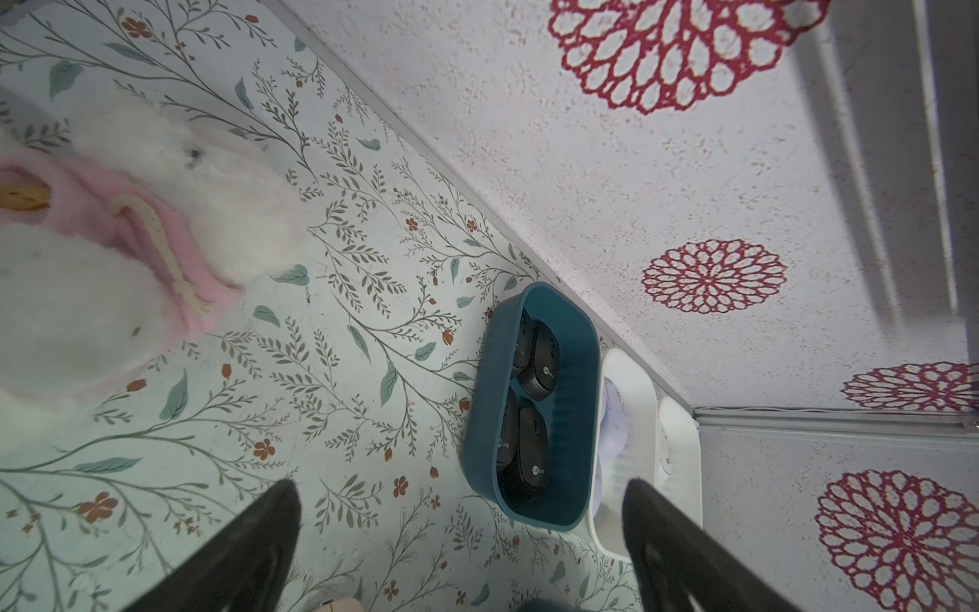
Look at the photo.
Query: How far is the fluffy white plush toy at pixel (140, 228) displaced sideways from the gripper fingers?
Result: 156 millimeters to the left
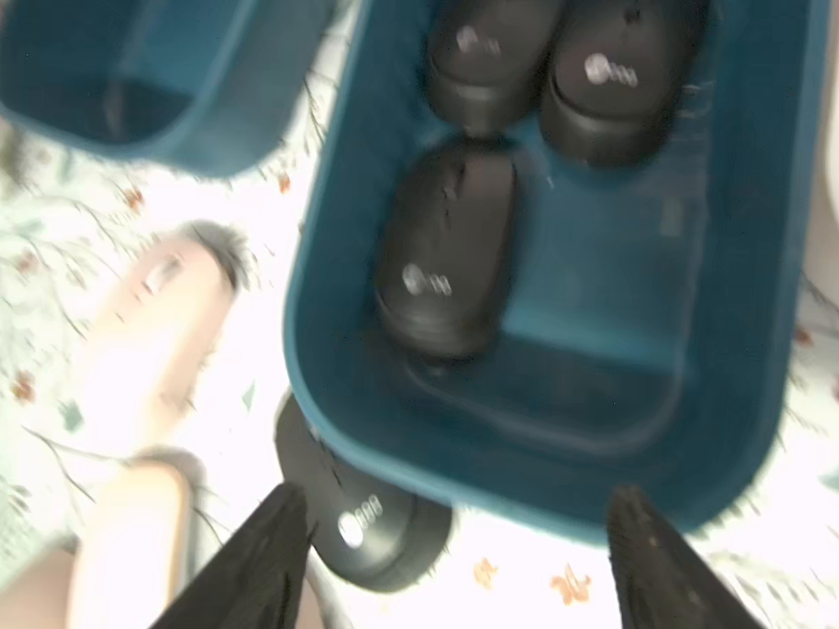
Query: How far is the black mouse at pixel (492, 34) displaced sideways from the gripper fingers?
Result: 15 millimeters to the right
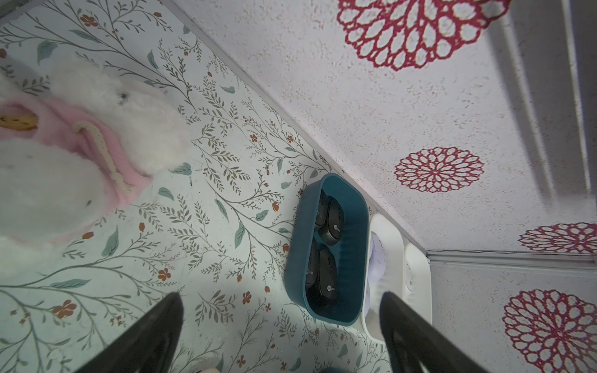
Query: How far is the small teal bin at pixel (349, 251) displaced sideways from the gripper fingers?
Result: 143 millimeters to the right
